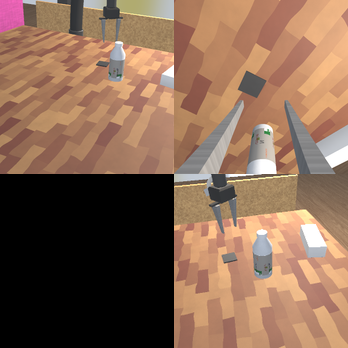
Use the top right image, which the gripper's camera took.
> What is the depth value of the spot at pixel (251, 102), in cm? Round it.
24 centimetres
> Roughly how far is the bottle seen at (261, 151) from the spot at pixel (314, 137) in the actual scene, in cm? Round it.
19 centimetres
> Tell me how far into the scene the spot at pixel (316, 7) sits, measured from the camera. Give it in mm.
160 millimetres
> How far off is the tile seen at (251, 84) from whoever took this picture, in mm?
219 millimetres
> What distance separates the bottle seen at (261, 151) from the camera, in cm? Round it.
20 centimetres
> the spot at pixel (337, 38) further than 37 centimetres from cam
no
